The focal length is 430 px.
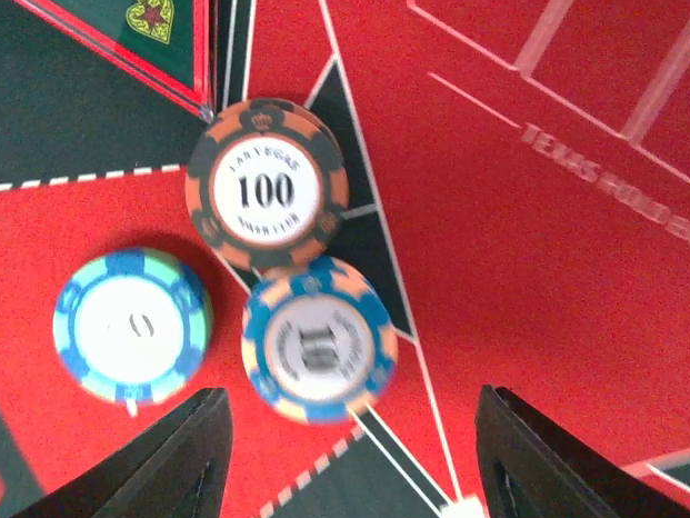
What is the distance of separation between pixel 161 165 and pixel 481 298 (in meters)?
0.098

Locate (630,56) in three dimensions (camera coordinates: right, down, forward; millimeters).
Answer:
(80, -57, 119)

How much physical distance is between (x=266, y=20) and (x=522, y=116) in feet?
0.246

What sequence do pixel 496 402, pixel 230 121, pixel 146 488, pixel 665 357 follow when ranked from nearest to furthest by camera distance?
1. pixel 146 488
2. pixel 496 402
3. pixel 230 121
4. pixel 665 357

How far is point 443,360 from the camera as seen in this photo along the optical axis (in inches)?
5.03

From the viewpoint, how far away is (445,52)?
11.8 centimetres

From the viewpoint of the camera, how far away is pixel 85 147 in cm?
11.7

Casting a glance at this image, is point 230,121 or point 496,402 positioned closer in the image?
point 496,402

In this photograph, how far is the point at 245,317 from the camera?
114 millimetres

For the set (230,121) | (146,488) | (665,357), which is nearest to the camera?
(146,488)

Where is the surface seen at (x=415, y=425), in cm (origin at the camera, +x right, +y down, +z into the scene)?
(2.1, 5.0, 13.0)

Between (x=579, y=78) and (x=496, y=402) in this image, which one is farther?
(x=579, y=78)

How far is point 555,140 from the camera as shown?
121 millimetres

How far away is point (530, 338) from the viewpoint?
0.128 metres

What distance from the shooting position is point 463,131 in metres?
0.120

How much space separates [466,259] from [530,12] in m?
0.070

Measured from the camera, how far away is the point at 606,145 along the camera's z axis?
0.400ft

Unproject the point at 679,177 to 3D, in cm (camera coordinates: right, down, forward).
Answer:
(9.7, -2.4, 12.4)

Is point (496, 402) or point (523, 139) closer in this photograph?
point (496, 402)

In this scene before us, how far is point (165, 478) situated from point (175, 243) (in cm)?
7.1

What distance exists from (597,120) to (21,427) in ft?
0.616

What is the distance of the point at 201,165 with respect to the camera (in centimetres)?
10.6

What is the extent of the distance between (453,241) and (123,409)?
108mm
